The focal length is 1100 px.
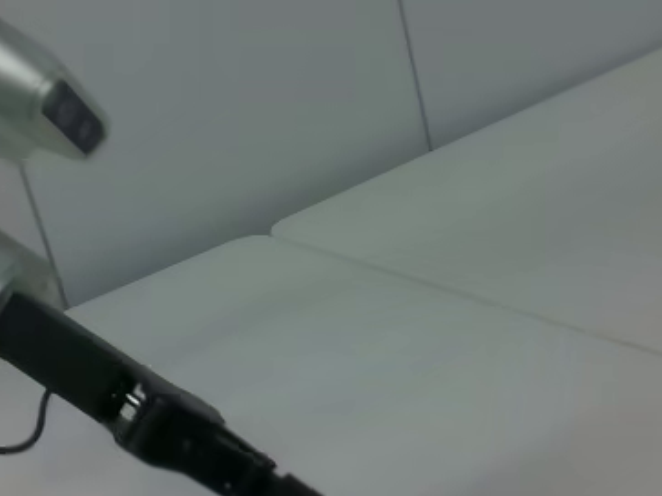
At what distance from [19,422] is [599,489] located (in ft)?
1.295

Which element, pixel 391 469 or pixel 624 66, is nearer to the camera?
pixel 391 469

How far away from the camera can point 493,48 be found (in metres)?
1.107

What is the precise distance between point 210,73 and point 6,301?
0.564m

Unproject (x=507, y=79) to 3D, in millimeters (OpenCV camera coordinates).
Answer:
(178, -171, 1126)

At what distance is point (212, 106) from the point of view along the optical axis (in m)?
0.974

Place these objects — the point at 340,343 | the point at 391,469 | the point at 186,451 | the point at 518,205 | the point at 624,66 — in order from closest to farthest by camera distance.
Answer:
the point at 186,451
the point at 391,469
the point at 340,343
the point at 518,205
the point at 624,66

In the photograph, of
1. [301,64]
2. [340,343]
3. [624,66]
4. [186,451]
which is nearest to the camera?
[186,451]

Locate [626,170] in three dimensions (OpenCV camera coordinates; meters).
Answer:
(0.231, -0.062, 0.891)

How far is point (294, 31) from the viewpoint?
994 millimetres

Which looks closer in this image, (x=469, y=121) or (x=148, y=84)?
(x=148, y=84)

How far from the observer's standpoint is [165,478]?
2.031 feet

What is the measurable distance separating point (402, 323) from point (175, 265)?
289 millimetres

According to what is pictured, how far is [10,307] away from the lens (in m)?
0.428

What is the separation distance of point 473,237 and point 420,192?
14.0 centimetres

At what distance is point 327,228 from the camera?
939 millimetres

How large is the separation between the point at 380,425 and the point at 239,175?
17.24 inches

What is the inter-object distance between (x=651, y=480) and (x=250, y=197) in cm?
56.9

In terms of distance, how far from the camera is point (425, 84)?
1078 mm

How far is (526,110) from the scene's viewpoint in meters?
1.123

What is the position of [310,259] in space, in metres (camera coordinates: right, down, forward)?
(-0.016, 0.009, 0.879)

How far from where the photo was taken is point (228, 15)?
3.147 ft

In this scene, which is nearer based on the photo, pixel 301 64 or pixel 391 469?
pixel 391 469
